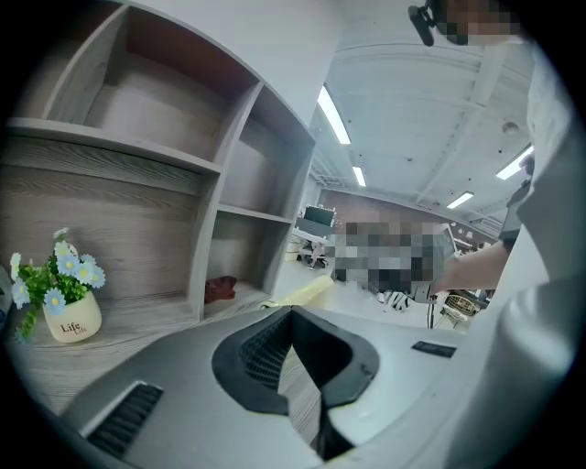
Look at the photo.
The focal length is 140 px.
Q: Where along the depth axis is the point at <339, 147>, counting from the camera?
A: 2.91 m
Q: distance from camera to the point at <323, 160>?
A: 3.72 m
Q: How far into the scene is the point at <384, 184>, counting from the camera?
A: 4.00 m
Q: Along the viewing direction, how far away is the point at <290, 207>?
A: 0.45 m
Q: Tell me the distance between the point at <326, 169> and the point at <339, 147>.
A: 1.26 m
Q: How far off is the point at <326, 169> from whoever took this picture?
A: 4.17 m
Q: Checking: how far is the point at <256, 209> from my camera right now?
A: 0.46 m
